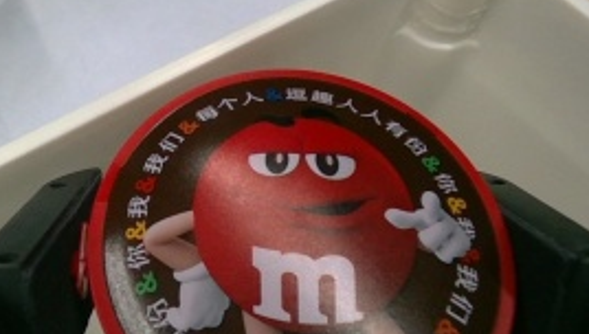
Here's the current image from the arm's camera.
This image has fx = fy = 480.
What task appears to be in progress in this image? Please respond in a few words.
Grasping an M&M's-branded item
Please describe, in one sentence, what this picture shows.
A round item decorated with a red M&M's character and a ring of Chinese characters and colourful ampersands is positioned between two dark gripper jaws, with a cream-coloured tray behind it.
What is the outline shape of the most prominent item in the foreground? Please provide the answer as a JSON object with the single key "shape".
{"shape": "round"}
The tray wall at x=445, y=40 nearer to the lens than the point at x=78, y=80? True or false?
true
